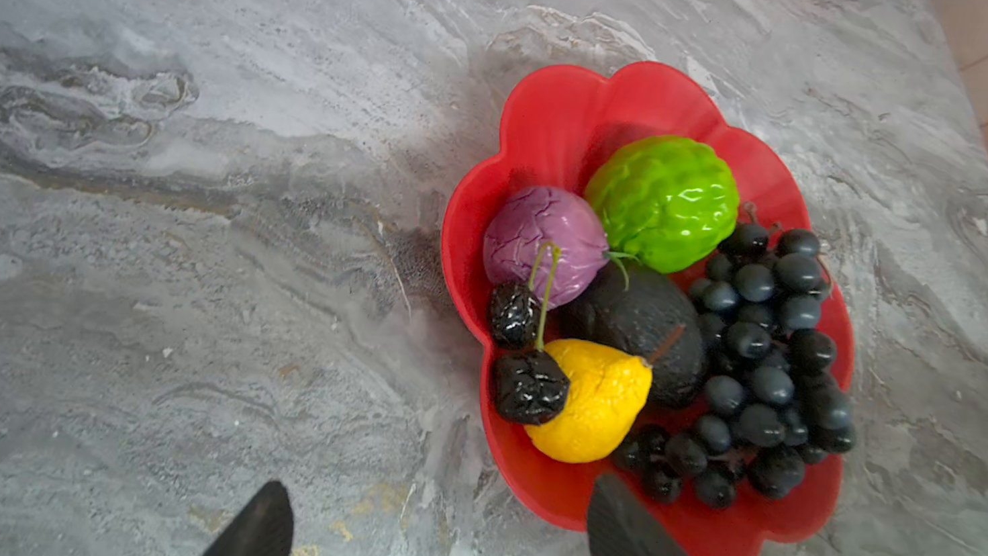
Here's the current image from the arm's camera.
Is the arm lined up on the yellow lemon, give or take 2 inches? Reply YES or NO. NO
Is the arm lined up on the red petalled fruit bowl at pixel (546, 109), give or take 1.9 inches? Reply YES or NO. NO
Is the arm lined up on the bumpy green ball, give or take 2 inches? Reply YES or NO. NO
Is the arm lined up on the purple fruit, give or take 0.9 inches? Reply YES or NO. NO
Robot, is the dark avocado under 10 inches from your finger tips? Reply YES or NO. YES
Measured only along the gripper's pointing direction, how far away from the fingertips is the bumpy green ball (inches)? approximately 6.0 inches
